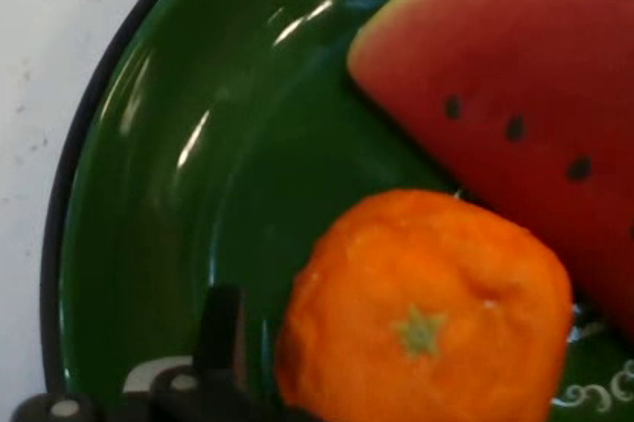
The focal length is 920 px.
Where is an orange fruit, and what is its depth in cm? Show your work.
Pixel: (421, 340)
Edge pixels: (293, 288), (560, 373)
Size in pixels = sqrt((560 - 293)^2 + (373 - 288)^2) = 280 px
Real size ≈ 5.5 cm
Depth = focal length * real size / size in pixels = 920 * 5.5 / 280 = 18.1 cm
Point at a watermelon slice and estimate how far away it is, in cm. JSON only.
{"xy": [573, 69], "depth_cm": 20.5}
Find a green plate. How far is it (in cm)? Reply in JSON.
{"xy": [224, 134], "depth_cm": 23.6}
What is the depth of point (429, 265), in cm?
18.0
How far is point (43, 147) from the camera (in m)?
0.241
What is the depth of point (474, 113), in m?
0.219
